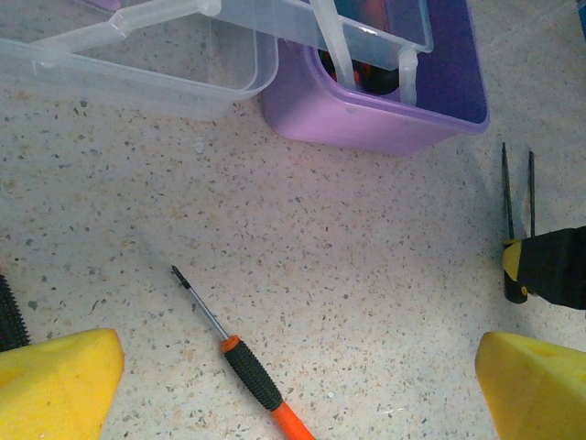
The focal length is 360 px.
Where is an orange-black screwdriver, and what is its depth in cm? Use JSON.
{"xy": [253, 375], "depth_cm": 19.1}
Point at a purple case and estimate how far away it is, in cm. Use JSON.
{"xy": [308, 107], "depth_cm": 20.4}
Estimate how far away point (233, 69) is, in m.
0.210
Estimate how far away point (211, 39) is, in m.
0.234
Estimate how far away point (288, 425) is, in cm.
19.6
